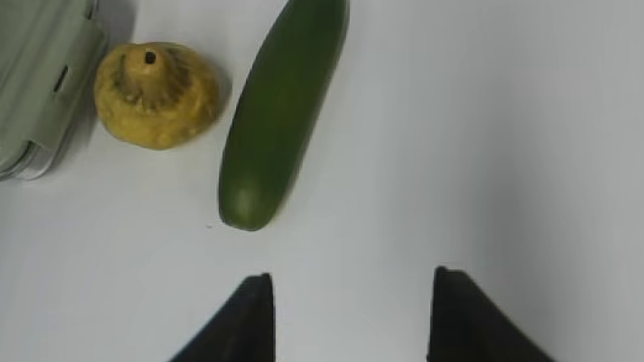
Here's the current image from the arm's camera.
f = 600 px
Tell me how much farther the gripper must advance to line up with the pear at pixel (158, 96). [m] Number only.
0.250
am I lined up on the cucumber at pixel (281, 99) to within 0.03 metres
(Y/N)
N
need to line the fingers up with the lunch box at pixel (14, 58), which way, left or right?
left
Could you tell me how far to the left or right the pear at pixel (158, 96) is from the fingers? [m] Number only. Use signs: + is left.
0.108
Would the cucumber at pixel (281, 99) remain out ahead of the end effector after it moves 0.1 metres forward? (Y/N)
Y
tcp to the lunch box at pixel (14, 58) along the approach axis, how far
[m] Number only.
0.283
